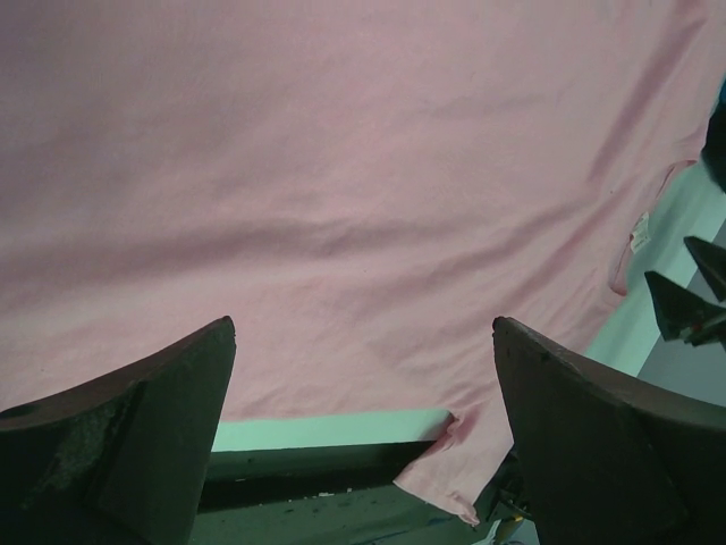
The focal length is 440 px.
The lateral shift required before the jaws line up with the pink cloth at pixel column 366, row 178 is 0.002 metres right.
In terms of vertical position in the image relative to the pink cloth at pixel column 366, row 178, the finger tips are further down.
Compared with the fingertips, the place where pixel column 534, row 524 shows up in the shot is lower.
